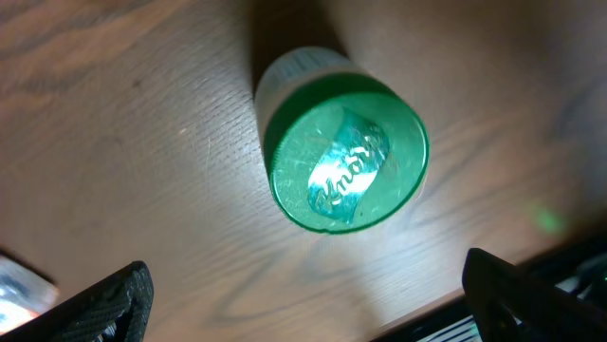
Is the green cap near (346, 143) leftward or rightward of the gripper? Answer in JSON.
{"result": "right"}
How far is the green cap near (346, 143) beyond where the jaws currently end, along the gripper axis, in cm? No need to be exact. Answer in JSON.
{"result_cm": 4}
